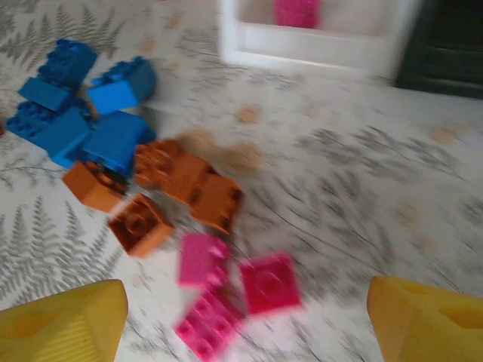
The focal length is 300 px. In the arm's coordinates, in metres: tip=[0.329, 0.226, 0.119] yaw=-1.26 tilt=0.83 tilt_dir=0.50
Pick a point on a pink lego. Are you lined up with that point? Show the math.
Pink lego: at (267, 275)
Going straight down, the gripper lands at: (276, 294)
Error right in the picture ≈ -0.005 m
Error up in the picture ≈ 0.010 m
Picture right, in the arm's axes = (cos(yaw), sin(yaw)) = (cos(-1.26), sin(-1.26)) = (0.306, -0.952)
Picture up, in the arm's axes = (-sin(yaw), cos(yaw)) = (0.952, 0.306)
Move = error right * picture right + error up * picture up = -0.005 * (0.306, -0.952) + 0.010 * (0.952, 0.306) = (0.008, 0.008) m
Goal = tip + move = (0.329, 0.226) + (0.008, 0.008) = (0.337, 0.234) m
Distance to move = sqrt(0.008^2 + 0.008^2) = 0.011 m
Lined up (within 0.02 m)? 0.011 < 0.02, so yes
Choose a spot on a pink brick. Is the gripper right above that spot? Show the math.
Pink brick: at (205, 253)
Going straight down, the gripper lands at: (276, 294)
Error right in the picture ≈ -0.040 m
Error up in the picture ≈ 0.023 m
Picture right, in the arm's axes = (cos(yaw), sin(yaw)) = (cos(-1.26), sin(-1.26)) = (0.306, -0.952)
Picture up, in the arm's axes = (-sin(yaw), cos(yaw)) = (0.952, 0.306)
Move = error right * picture right + error up * picture up = -0.040 * (0.306, -0.952) + 0.023 * (0.952, 0.306) = (0.010, 0.045) m
Goal = tip + move = (0.329, 0.226) + (0.010, 0.045) = (0.339, 0.271) m
Distance to move = sqrt(0.010^2 + 0.045^2) = 0.046 m
Lined up (within 0.02 m)? 0.046 >= 0.02, so no
